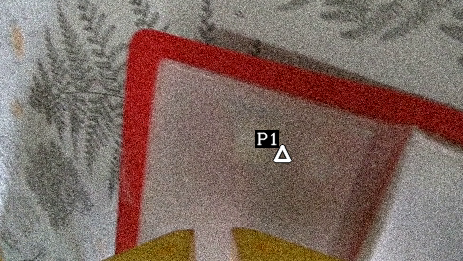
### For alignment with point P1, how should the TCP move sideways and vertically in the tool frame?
1.8 centimeters to the right; 2.1 centimeters up

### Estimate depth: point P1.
9.4 centimeters

